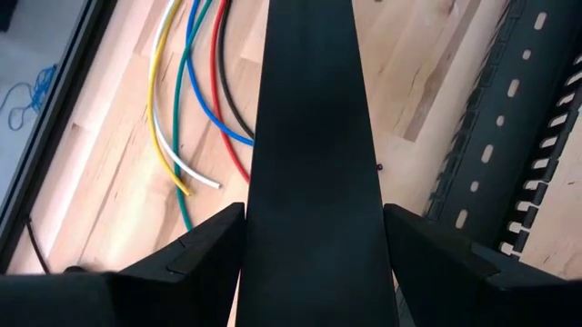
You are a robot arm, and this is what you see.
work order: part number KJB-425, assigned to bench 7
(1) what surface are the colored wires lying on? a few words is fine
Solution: a light wooden tabletop
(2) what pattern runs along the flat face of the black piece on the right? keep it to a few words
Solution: a row of oval holes
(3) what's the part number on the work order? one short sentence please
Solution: the part number is KJB-425.
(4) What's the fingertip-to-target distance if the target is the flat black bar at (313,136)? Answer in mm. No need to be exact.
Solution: 31 mm
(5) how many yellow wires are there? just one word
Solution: one
